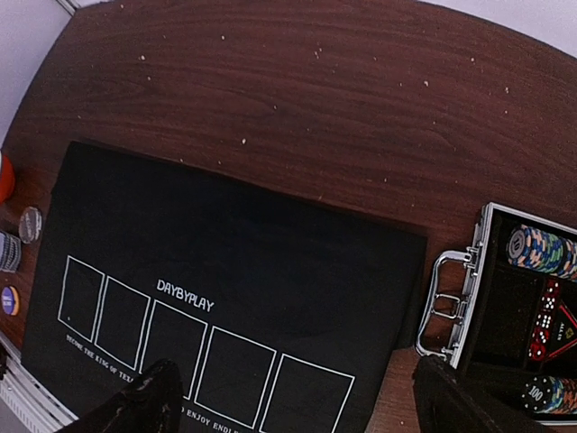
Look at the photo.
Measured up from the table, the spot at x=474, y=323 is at 4 cm.
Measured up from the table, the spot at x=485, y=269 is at 4 cm.
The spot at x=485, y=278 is 4 cm above the table.
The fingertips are 20 cm off the table.
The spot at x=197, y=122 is 0 cm above the table.
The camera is 30 cm above the table.
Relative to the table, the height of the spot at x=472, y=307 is 3 cm.
